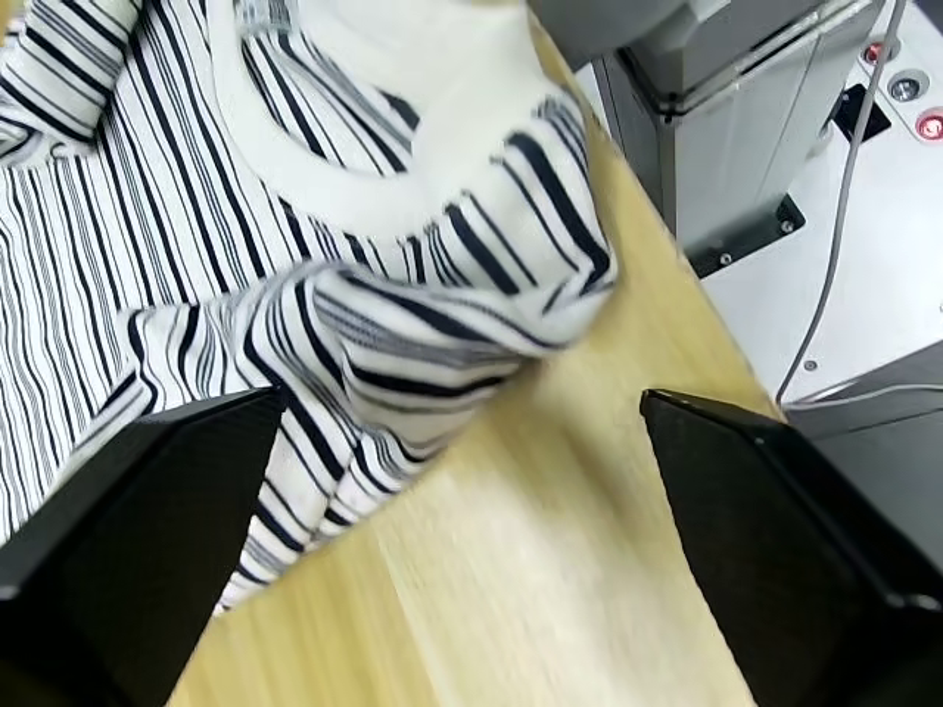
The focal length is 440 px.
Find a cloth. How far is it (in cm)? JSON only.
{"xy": [174, 273], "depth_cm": 15.6}
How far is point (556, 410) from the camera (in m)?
0.113
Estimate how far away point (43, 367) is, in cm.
18.8
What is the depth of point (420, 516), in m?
0.128
